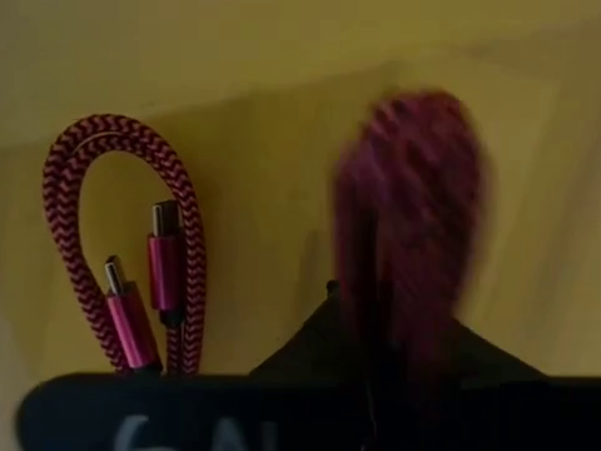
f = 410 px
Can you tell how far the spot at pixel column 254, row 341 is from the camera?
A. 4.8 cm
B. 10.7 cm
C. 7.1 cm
B. 10.7 cm
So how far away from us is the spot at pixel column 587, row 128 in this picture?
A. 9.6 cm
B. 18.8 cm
A. 9.6 cm
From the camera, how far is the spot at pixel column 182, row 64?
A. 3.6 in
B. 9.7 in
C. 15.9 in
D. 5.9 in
A. 3.6 in
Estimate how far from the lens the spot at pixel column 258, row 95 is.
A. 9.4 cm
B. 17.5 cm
A. 9.4 cm
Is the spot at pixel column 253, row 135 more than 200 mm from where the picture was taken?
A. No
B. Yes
A. No
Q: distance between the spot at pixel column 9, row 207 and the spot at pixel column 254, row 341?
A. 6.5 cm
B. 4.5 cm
A. 6.5 cm
